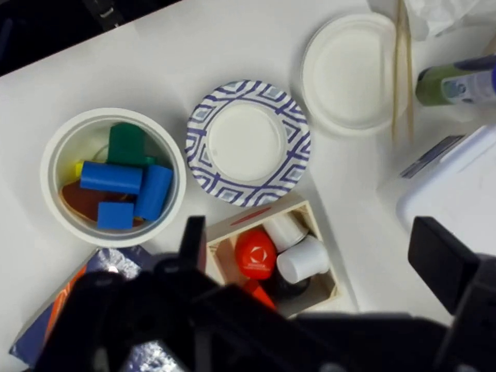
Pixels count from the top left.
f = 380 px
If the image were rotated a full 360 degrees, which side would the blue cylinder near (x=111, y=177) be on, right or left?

Left.

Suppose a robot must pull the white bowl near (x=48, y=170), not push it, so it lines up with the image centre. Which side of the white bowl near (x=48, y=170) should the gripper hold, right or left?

Right.

